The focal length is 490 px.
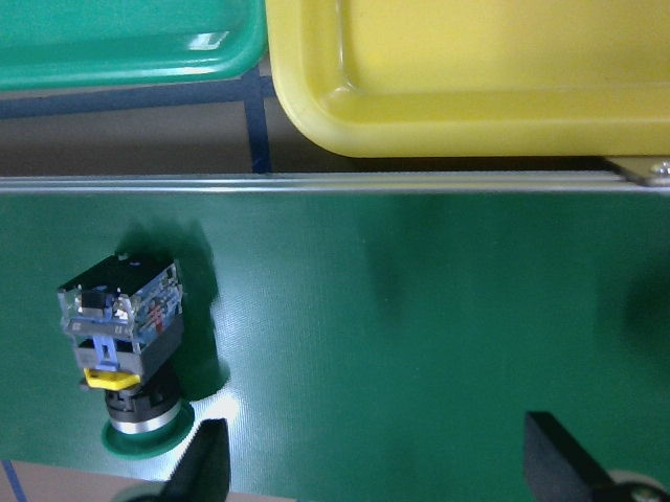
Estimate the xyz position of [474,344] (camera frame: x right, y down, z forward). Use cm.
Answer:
(5.1, 3.5, 18.1)

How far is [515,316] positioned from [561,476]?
0.208ft

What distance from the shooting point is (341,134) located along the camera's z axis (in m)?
0.20

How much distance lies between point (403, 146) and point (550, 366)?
10.1 cm

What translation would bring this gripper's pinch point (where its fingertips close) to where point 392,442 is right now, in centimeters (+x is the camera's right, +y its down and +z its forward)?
(1.1, 2.3, 4.4)

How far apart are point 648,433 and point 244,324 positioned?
15.9cm

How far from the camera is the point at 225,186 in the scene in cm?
18.1

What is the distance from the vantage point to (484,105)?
20.1 centimetres

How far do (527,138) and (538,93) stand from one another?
0.03m

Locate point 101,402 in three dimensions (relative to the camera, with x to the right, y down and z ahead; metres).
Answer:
(-0.112, 0.072, 0.230)

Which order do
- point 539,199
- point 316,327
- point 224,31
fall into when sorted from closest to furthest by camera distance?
point 539,199 → point 316,327 → point 224,31

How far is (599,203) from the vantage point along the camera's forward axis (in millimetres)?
155

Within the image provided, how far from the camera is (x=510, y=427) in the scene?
0.625ft

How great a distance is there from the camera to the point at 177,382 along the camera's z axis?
0.21 m

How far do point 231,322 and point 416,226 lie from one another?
3.35 inches

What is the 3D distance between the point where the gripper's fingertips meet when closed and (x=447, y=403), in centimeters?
4.5

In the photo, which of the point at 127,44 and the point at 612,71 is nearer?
the point at 612,71

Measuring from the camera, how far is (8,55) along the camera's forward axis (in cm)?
24.0

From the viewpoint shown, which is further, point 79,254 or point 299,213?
point 79,254

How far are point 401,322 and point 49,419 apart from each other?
0.611 feet

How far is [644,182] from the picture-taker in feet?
0.50

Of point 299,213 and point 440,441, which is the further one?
point 440,441

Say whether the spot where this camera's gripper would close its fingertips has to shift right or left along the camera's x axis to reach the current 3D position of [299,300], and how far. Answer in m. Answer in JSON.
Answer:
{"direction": "left", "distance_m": 0.026}

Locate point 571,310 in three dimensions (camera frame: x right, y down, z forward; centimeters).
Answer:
(8.1, 2.1, 16.9)

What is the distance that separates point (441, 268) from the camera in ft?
0.57

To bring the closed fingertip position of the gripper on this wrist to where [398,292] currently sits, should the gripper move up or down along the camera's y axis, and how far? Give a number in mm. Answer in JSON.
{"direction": "up", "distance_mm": 42}

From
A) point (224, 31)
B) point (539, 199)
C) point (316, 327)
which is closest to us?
point (539, 199)
